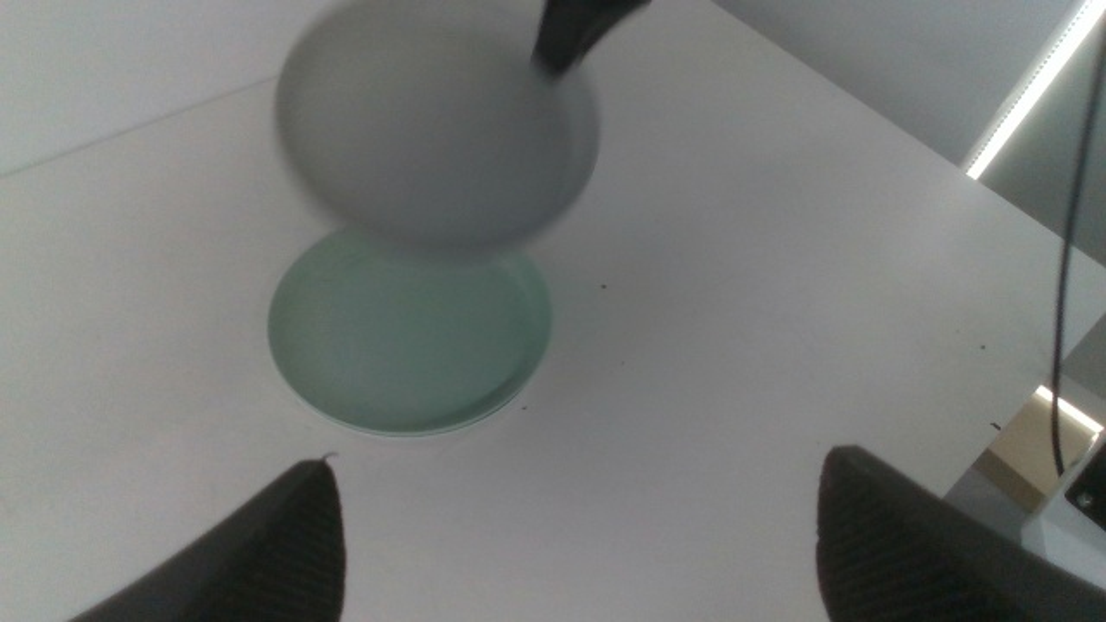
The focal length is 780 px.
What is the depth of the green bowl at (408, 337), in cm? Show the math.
Actual span ≈ 18.1 cm
Edge pixels: (267, 317), (541, 357)
Span in pixels = √((541 − 267)² + (357 − 317)²) = 277 px
Depth = focal length × actual span / span in pixels = 780 × 18.1 / 277 = 51.0 cm
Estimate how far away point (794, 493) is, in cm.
49.5
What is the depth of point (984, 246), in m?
0.649
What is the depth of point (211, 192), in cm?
60.0
